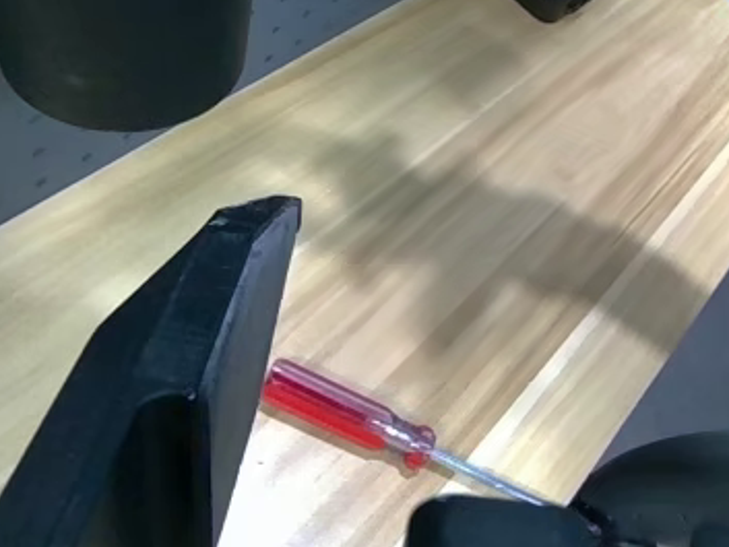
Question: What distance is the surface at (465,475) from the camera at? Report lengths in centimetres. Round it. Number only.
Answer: 40

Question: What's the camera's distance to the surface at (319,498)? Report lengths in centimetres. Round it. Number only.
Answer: 39

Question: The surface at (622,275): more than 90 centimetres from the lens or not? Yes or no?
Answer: No.

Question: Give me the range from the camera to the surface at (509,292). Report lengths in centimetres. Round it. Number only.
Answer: 47

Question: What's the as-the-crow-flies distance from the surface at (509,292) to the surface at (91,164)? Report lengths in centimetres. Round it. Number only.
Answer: 23

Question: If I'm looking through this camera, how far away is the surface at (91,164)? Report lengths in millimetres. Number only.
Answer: 417

